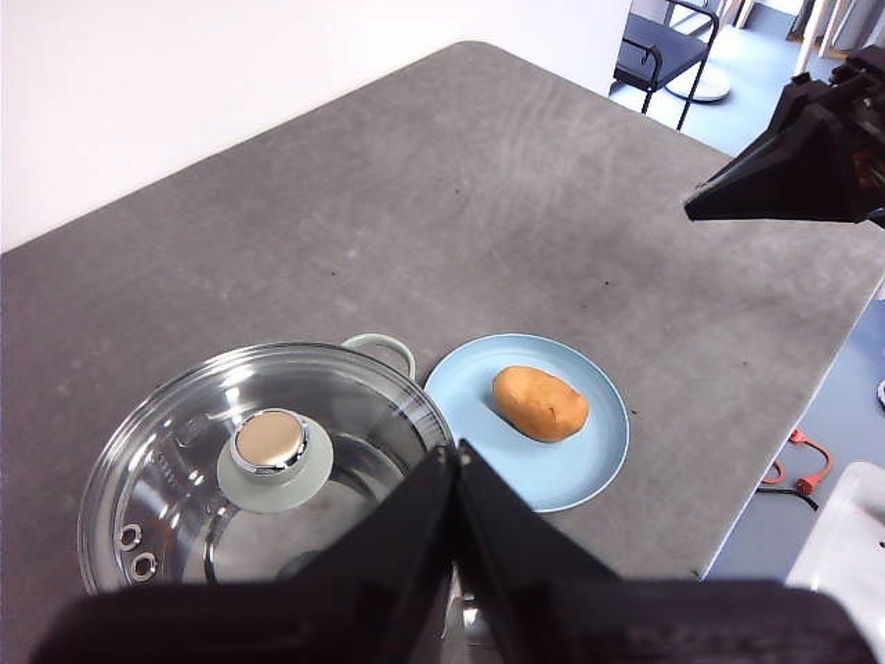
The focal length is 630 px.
Does the lid located at (246, 464) fall short of being as close to the camera as the potato located at (535, 401)?
=> no
If the camera image were flipped horizontally, on which side of the lid located at (246, 464) would the potato located at (535, 401) appear, left or right?
=> left
To crop this photo so the lid located at (246, 464) stays in but the potato located at (535, 401) is cut off, which side should I trim from, left or right?
=> right
At a constant speed, which of the lid located at (246, 464) or the potato located at (535, 401) would the camera reach sooner if heading straight for it?
=> the lid
